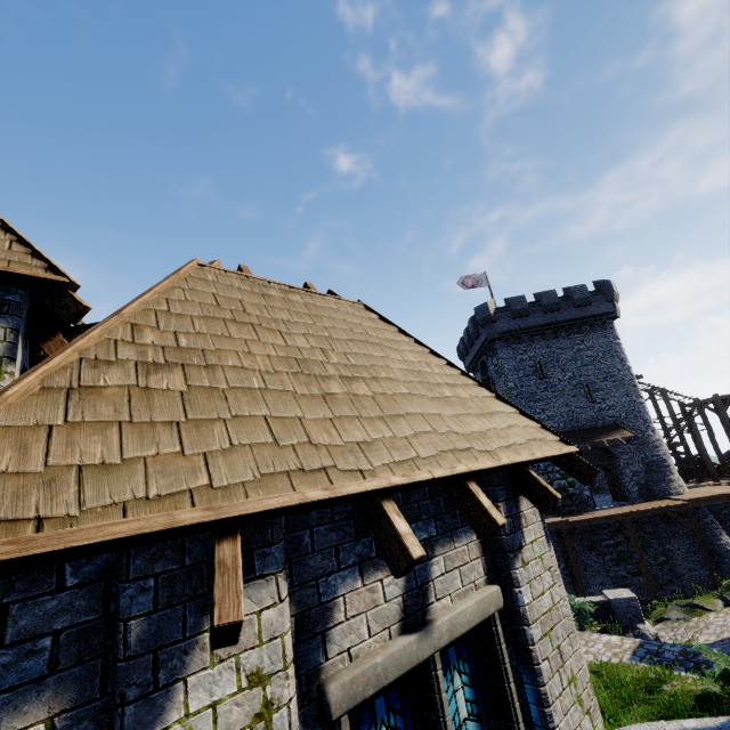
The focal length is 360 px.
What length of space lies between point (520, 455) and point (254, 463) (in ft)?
11.2

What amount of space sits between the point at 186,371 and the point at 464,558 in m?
3.50

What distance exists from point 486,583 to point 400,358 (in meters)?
3.03

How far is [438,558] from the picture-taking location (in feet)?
12.6

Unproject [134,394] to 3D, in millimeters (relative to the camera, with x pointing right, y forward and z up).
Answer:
(-1662, 2627, -209)

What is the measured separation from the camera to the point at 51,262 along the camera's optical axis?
471 centimetres

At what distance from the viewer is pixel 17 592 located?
1879mm

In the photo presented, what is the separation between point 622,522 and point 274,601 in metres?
28.9

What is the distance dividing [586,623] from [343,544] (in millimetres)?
15551

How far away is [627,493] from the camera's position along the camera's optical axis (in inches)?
1053

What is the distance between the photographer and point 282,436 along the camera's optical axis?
2934 millimetres

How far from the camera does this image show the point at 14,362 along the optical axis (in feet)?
14.2

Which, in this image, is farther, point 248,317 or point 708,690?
point 708,690

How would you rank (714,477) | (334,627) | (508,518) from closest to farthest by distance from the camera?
(334,627) → (508,518) → (714,477)

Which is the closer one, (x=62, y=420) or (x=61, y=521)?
(x=61, y=521)

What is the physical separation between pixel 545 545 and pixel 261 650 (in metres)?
3.97

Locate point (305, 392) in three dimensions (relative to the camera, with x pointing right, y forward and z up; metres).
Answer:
(-0.59, 3.60, -0.28)

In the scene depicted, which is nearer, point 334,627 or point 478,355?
point 334,627

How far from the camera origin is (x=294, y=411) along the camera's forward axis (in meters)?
3.28

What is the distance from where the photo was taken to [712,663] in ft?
31.9

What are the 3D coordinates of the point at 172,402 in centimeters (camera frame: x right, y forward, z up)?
(-143, 272, -28)

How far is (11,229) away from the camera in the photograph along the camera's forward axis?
16.2 ft

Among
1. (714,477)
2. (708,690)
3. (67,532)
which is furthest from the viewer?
(714,477)
